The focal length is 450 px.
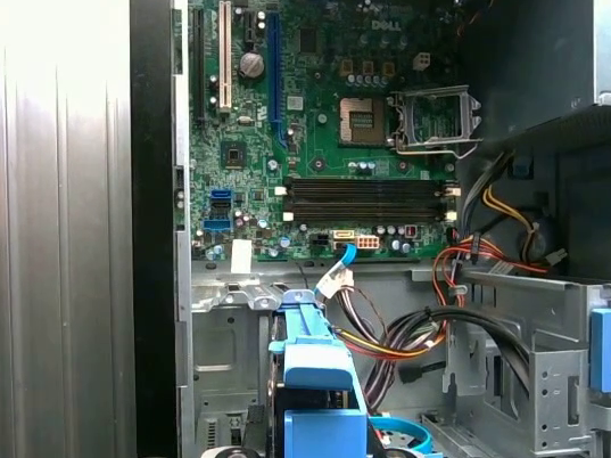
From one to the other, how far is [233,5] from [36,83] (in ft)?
0.575

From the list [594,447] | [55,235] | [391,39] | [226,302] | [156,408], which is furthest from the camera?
[391,39]

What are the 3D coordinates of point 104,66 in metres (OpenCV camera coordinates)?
(-0.169, -0.136, 0.374)

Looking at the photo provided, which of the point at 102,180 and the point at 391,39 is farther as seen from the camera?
the point at 391,39

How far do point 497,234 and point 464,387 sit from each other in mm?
146

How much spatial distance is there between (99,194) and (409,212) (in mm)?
263

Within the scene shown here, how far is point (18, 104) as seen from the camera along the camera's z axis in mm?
360

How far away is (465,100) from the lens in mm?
387

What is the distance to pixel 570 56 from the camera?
0.291m

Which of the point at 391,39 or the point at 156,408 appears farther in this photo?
the point at 391,39

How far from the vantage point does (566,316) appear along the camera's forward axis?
280 mm

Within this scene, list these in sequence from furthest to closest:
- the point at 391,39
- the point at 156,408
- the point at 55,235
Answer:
1. the point at 391,39
2. the point at 55,235
3. the point at 156,408

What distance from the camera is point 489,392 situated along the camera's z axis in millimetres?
388

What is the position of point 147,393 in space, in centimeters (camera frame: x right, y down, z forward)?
(-7.5, 7.8, 20.5)

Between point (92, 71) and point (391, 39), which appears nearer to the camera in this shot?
point (92, 71)

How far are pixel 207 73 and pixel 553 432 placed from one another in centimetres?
34.6

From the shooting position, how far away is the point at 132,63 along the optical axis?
0.208 metres

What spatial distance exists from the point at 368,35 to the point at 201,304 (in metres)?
0.280

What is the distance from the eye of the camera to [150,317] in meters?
0.206

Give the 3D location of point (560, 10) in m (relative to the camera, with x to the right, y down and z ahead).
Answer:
(0.163, -0.139, 0.300)

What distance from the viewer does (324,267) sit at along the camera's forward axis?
39.3cm

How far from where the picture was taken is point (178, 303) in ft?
0.699

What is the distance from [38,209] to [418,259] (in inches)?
12.97
